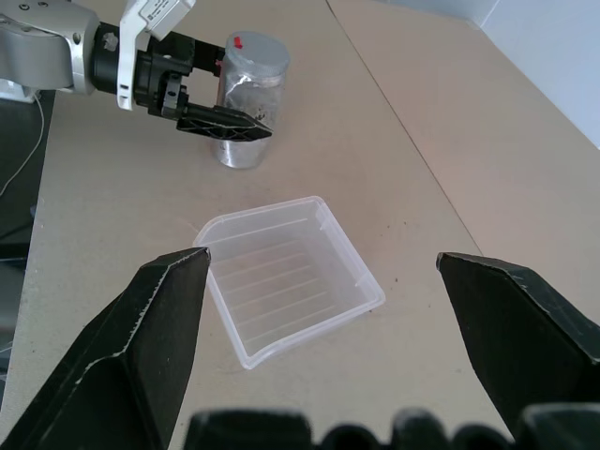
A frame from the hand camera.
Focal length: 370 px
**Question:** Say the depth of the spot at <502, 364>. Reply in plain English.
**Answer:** The spot at <502, 364> sits 7.6 centimetres from the camera.

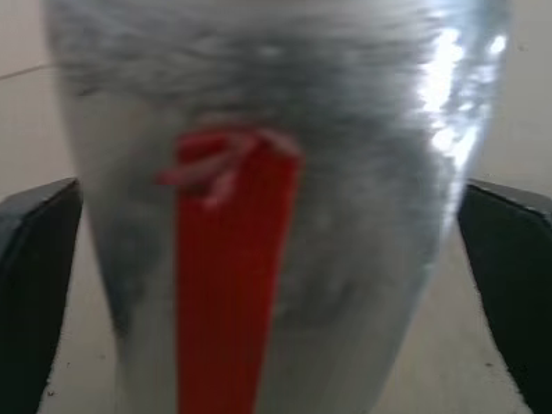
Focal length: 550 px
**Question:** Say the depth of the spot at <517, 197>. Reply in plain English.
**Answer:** The spot at <517, 197> sits 8.6 centimetres from the camera.

